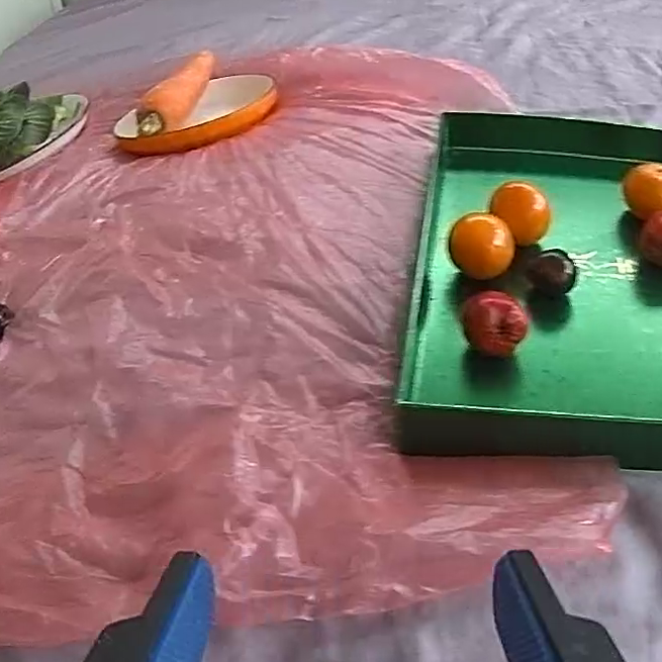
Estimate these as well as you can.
Query: If you measured from the camera, would the orange seen at (519, 205) or the red fruit seen at (491, 319) be closer?
Result: red fruit
